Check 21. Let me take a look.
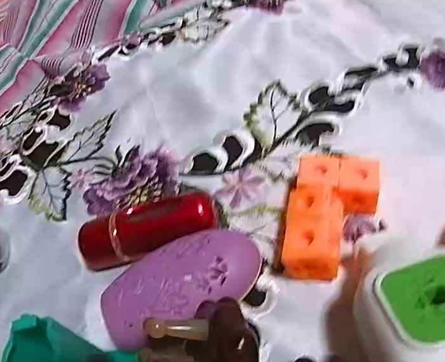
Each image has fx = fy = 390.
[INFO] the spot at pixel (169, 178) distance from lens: 23.3 cm.
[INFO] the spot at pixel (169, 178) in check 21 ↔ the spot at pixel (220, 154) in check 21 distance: 3.4 cm.
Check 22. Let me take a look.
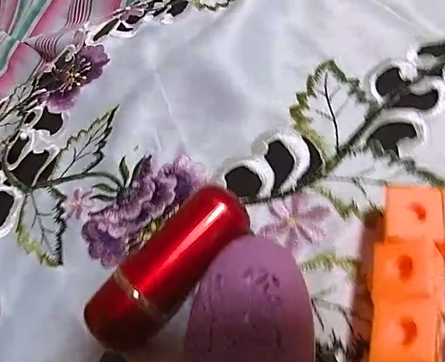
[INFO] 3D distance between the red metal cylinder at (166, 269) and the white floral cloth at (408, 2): 20.6 cm.
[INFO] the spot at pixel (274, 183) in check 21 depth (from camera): 21.0 cm.
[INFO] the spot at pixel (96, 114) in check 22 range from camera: 23.0 cm.
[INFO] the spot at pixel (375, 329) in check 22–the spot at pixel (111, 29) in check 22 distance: 27.5 cm.
